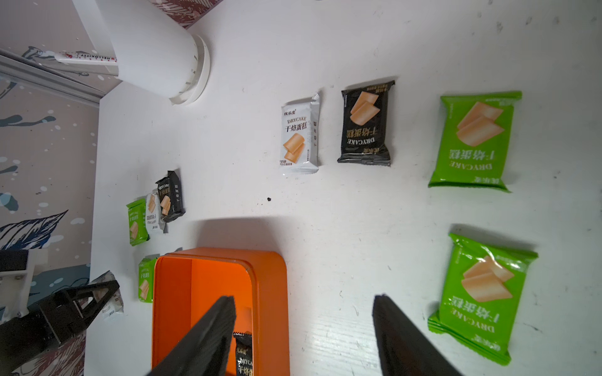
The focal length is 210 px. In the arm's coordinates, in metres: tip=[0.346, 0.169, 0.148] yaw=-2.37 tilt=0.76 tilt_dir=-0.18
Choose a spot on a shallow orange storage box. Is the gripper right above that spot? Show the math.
Shallow orange storage box: pixel (197, 274)
Where the gripper would land: (368, 257)
Error right in the picture ≈ -0.264 m
Error up in the picture ≈ -0.047 m
Picture right, in the arm's axes = (cos(yaw), sin(yaw)) = (cos(-2.37), sin(-2.37)) = (-0.717, -0.697)
Picture up, in the arm's axes = (-sin(yaw), cos(yaw)) = (0.697, -0.717)
Move = error right · picture right + error up · picture up = -0.264 · (-0.717, -0.697) + (-0.047) · (0.697, -0.717) = (0.157, 0.218) m
New position = tip + move = (0.346, 0.169) + (0.157, 0.218) = (0.503, 0.387) m
Length of the move = √(0.157² + 0.218²) = 0.269 m
Lined up (within 0.02 m)? 0.269 ≥ 0.02, so no
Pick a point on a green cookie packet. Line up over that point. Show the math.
Green cookie packet: pixel (475, 315)
Where the gripper would land: (368, 257)
Error right in the picture ≈ 0.080 m
Error up in the picture ≈ -0.031 m
Picture right, in the arm's axes = (cos(yaw), sin(yaw)) = (cos(-2.37), sin(-2.37)) = (-0.717, -0.697)
Picture up, in the arm's axes = (-sin(yaw), cos(yaw)) = (0.697, -0.717)
Move = error right · picture right + error up · picture up = 0.080 · (-0.717, -0.697) + (-0.031) · (0.697, -0.717) = (-0.079, -0.034) m
New position = tip + move = (0.346, 0.169) + (-0.079, -0.034) = (0.267, 0.135) m
Length of the move = √((-0.079)² + (-0.034)²) = 0.086 m
Lined up before moving (within 0.02 m)? 0.086 ≥ 0.02, so no
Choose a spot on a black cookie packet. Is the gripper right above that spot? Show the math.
Black cookie packet: pixel (243, 338)
Where the gripper would land: (368, 257)
Error right in the picture ≈ -0.140 m
Error up in the picture ≈ -0.094 m
Picture right, in the arm's axes = (cos(yaw), sin(yaw)) = (cos(-2.37), sin(-2.37)) = (-0.717, -0.697)
Picture up, in the arm's axes = (-sin(yaw), cos(yaw)) = (0.697, -0.717)
Move = error right · picture right + error up · picture up = -0.140 · (-0.717, -0.697) + (-0.094) · (0.697, -0.717) = (0.035, 0.165) m
New position = tip + move = (0.346, 0.169) + (0.035, 0.165) = (0.381, 0.334) m
Length of the move = √(0.035² + 0.165²) = 0.169 m
Lined up (within 0.02 m)? 0.169 ≥ 0.02, so no
